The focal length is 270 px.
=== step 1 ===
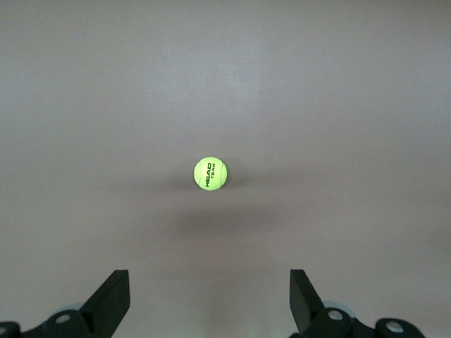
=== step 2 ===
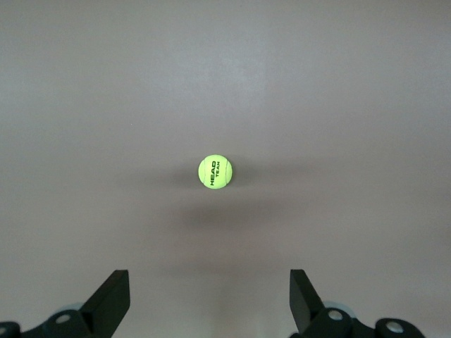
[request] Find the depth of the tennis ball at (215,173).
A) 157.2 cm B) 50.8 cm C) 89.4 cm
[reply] B
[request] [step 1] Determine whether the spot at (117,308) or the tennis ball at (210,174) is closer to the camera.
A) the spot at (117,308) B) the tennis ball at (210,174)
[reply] A
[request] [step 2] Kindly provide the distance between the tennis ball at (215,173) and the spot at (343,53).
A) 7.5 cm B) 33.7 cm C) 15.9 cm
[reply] B
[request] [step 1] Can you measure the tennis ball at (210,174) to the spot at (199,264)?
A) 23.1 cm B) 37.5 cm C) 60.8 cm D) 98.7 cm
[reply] A
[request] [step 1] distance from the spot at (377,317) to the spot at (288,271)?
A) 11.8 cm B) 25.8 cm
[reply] B
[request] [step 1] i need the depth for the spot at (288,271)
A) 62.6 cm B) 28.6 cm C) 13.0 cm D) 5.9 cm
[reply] A
